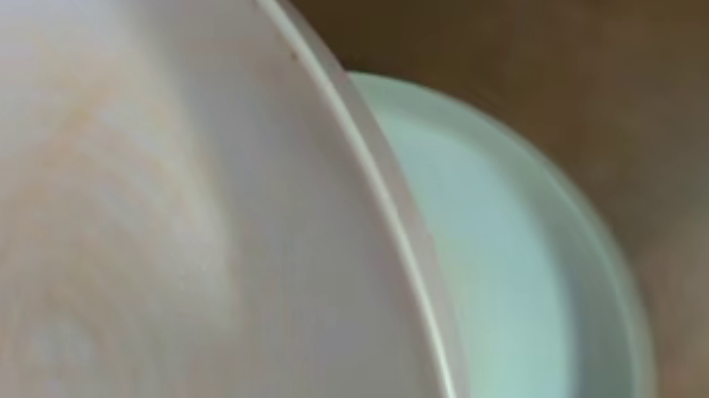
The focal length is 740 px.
**Question:** Is point (626, 121) more distant from the camera than 10 centimeters?
**Answer:** yes

**Question:** Camera distance of point (705, 158) in centimeters? No need to be exact.
**Answer:** 22 centimeters

**Question:** Camera distance of point (30, 224) in centimeters? No need to be exact.
**Answer:** 13 centimeters

**Question:** Estimate the distance between the camera and point (364, 326). Give it in centimeters. No need to be exact.
**Answer:** 11 centimeters

